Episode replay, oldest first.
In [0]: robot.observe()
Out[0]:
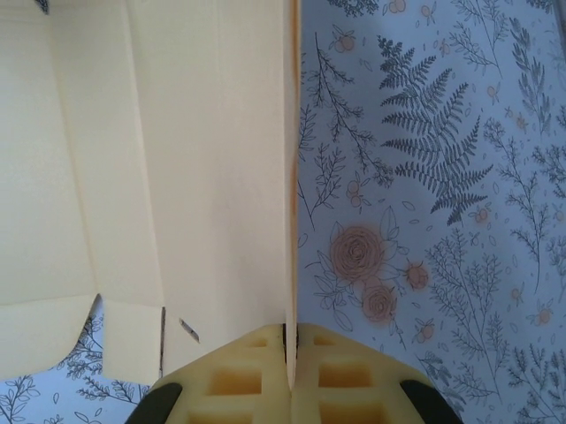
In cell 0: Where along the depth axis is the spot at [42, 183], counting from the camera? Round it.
0.17 m.
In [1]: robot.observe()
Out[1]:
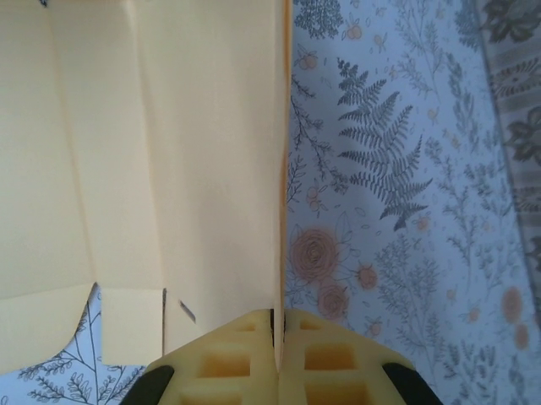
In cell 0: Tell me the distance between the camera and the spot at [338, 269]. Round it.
0.25 m.
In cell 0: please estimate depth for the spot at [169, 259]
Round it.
0.17 m.
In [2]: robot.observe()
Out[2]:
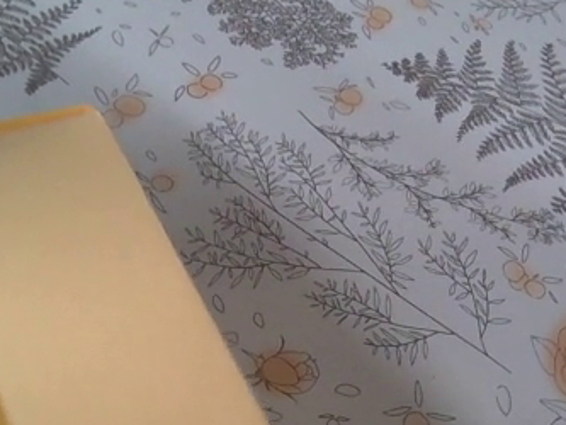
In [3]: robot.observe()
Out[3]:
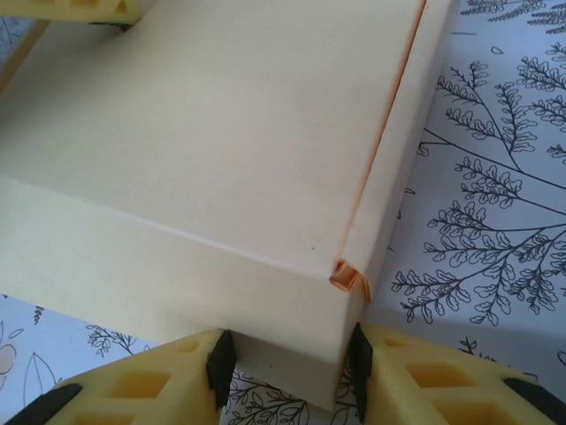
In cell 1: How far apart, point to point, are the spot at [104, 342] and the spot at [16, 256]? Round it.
0.07 m.
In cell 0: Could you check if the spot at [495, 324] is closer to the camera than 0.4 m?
Yes.
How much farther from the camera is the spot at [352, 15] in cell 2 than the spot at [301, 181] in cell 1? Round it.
0.08 m.
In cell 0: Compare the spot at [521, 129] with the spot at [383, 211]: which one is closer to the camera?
The spot at [383, 211].
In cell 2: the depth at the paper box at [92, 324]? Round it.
0.12 m.
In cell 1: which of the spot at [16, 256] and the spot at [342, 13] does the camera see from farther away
The spot at [342, 13].
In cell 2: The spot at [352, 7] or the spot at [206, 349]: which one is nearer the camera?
The spot at [206, 349].
